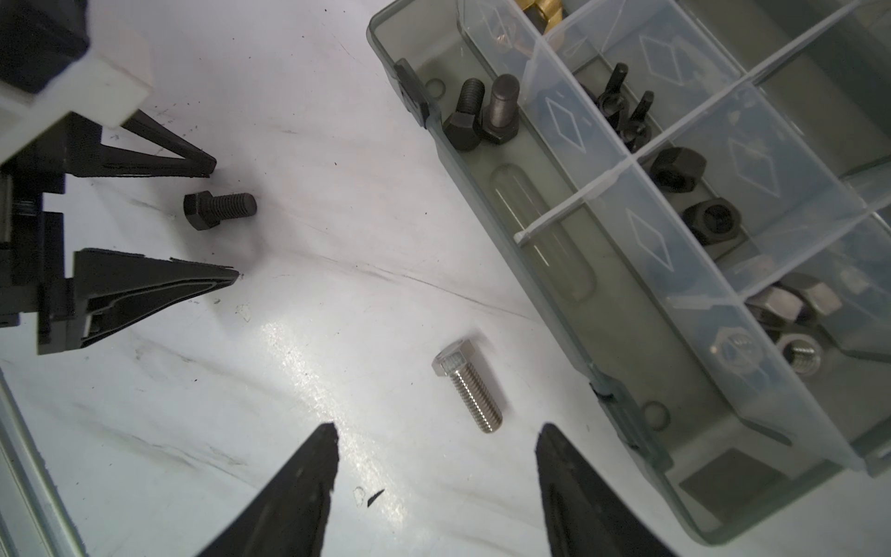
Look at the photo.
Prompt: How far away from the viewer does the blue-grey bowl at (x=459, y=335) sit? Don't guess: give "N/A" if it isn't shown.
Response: N/A

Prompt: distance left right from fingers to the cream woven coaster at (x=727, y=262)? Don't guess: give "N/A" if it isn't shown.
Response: N/A

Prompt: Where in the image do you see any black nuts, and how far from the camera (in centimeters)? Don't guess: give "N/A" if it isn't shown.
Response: (x=677, y=169), 17.7 centimetres

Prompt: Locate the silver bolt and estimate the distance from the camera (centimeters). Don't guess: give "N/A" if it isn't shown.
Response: (x=469, y=389), 18.2 centimetres

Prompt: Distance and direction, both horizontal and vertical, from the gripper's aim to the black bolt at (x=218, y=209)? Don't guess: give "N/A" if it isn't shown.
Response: left by 15.1 centimetres and up by 2.8 centimetres

